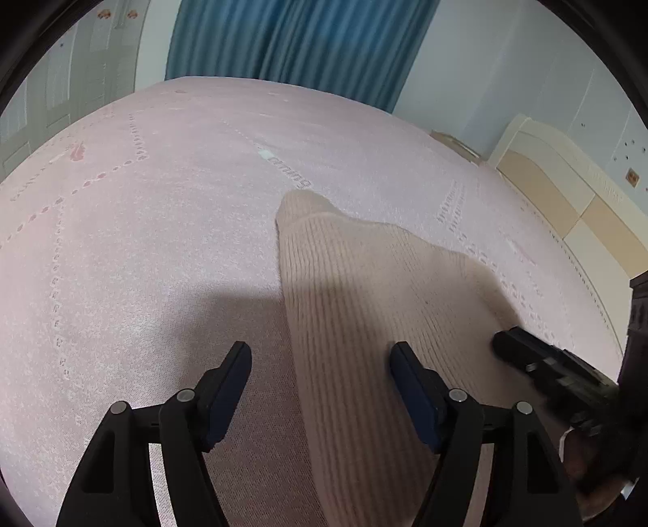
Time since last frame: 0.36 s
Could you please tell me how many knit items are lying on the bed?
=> There is one knit item on the bed.
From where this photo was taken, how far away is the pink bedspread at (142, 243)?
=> 6.9 inches.
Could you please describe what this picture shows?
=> A wrist or hand-held camera looks down at a beige ribbed knit item lying on a pale pink bedspread, with black gripper jaws in the foreground and a blue curtain behind.
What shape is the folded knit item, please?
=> Roughly rectangular with rounded corners.
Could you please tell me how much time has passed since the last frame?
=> 0.36 s have passed since the last frame.
